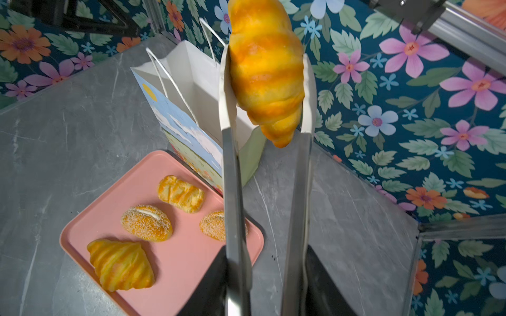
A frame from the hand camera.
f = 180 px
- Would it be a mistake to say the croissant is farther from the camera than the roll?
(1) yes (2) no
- (1)
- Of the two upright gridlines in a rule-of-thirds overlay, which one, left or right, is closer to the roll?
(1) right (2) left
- (2)
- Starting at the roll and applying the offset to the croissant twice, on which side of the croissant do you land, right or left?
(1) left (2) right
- (2)
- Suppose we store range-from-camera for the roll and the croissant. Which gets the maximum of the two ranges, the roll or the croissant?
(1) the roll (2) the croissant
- (1)
